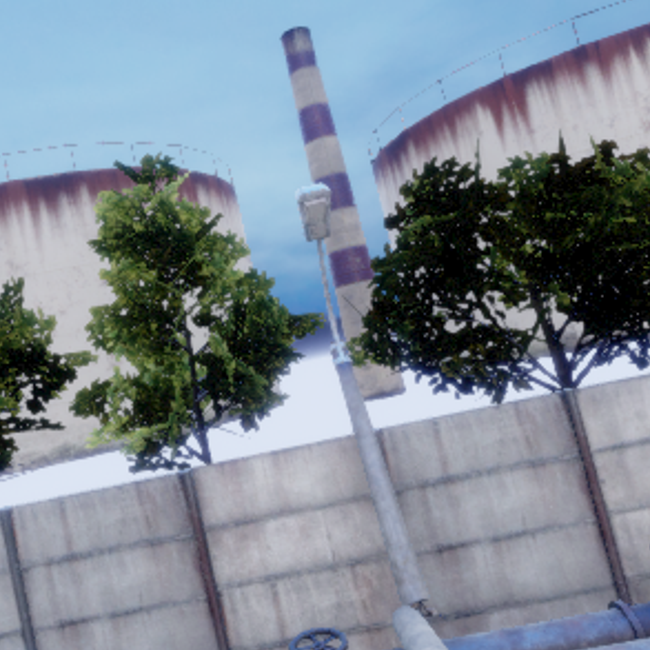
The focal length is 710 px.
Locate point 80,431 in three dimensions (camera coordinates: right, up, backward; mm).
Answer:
(-25926, -11210, -71324)

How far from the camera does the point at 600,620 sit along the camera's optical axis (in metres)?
9.29

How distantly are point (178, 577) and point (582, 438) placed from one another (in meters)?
6.32

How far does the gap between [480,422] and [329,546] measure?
9.60 feet

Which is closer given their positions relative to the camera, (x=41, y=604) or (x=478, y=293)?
(x=41, y=604)

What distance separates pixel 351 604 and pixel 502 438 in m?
3.34

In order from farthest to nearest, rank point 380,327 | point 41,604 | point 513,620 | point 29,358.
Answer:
point 380,327 → point 29,358 → point 513,620 → point 41,604

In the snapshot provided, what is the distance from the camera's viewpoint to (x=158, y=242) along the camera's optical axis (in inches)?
650

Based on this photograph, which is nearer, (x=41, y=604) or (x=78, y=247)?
(x=41, y=604)

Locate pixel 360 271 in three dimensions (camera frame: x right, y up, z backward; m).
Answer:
(2.77, 5.27, -71.38)

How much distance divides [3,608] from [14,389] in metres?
5.75

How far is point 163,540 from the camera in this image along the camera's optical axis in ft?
34.7

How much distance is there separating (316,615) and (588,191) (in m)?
9.45

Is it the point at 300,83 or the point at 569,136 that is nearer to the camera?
the point at 300,83

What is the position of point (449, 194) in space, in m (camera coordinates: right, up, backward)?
(2.61, 2.97, -16.79)

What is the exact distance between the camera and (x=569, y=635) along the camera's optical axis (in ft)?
30.0

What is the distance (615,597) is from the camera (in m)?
11.3

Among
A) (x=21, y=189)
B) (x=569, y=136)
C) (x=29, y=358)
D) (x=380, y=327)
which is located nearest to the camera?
(x=29, y=358)

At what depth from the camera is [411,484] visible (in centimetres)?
1112

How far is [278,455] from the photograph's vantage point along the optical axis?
35.9 ft

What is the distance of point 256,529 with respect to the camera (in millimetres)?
10841

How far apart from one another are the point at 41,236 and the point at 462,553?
70.5m

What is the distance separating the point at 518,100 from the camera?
268ft
